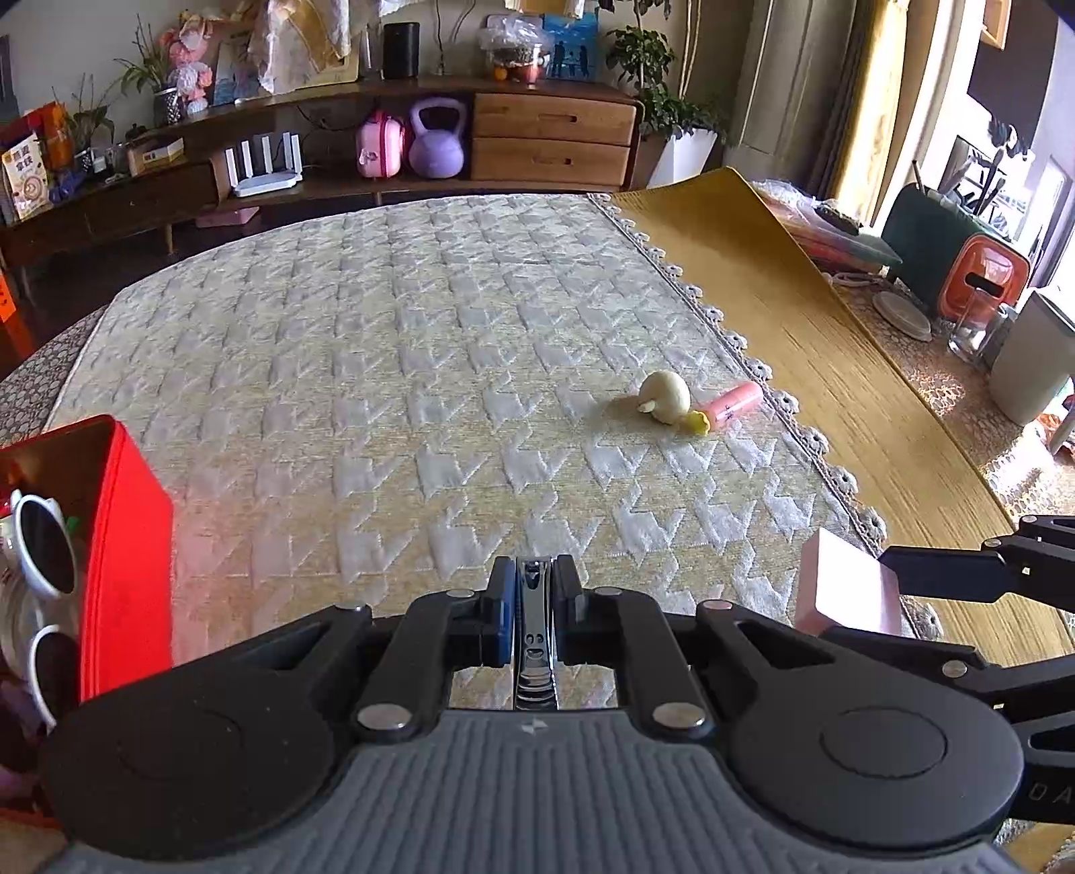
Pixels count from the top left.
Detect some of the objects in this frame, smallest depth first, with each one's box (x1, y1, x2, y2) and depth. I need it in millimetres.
1. white round figurine: [638, 370, 691, 425], 274 mm
2. pink tube: [702, 382, 763, 429], 286 mm
3. pink backpack: [356, 109, 406, 178], 1261 mm
4. purple kettlebell: [408, 97, 466, 179], 1309 mm
5. white router: [225, 132, 303, 198], 1328 mm
6. white plant pot: [647, 130, 718, 188], 1392 mm

